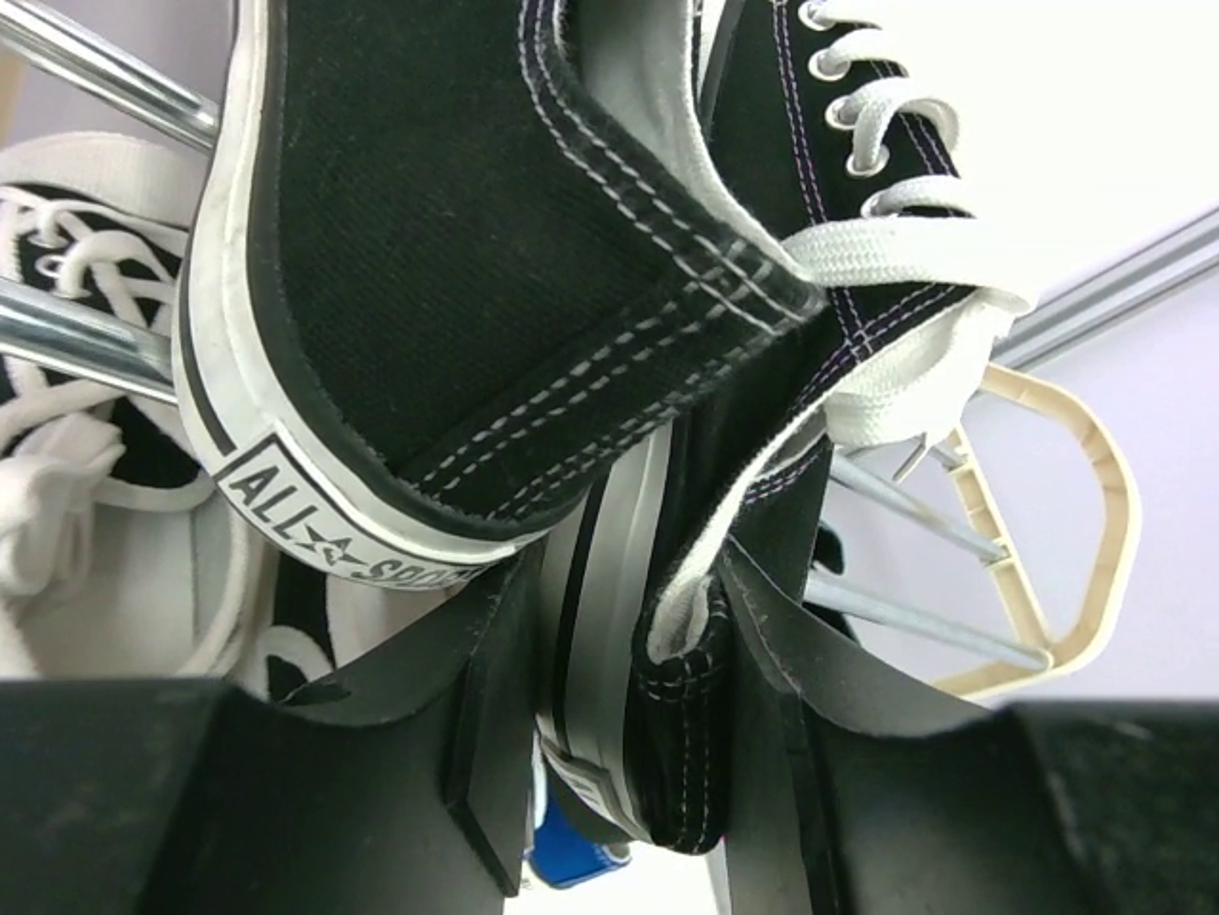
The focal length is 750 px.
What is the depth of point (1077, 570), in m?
0.528
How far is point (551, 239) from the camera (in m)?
0.077
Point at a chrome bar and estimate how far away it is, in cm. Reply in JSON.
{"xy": [69, 338], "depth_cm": 10.3}
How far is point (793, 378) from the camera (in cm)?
12.5
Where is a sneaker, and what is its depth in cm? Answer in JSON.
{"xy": [128, 563], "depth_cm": 20.0}
